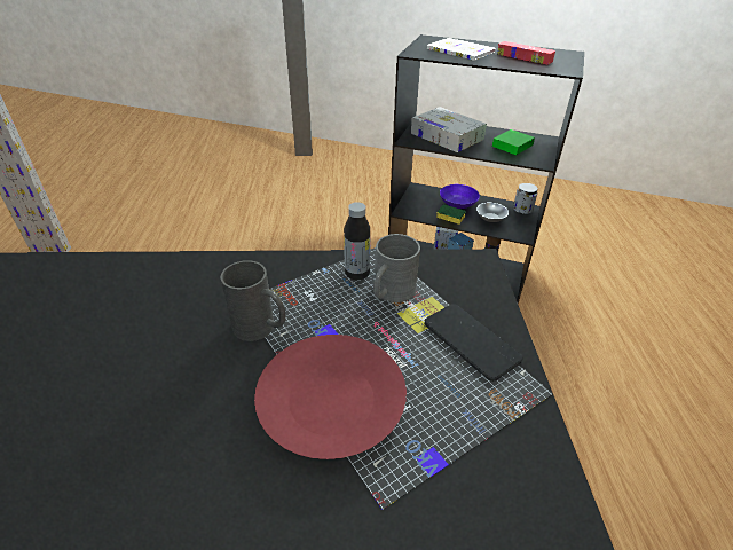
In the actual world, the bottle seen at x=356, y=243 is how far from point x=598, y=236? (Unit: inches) 78.3 inches
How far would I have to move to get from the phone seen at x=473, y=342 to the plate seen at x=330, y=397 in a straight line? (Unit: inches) 9.8 inches
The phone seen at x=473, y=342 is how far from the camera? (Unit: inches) 30.9 inches
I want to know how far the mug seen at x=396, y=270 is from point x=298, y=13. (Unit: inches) 89.6 inches
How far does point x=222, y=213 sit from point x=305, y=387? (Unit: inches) 80.0 inches
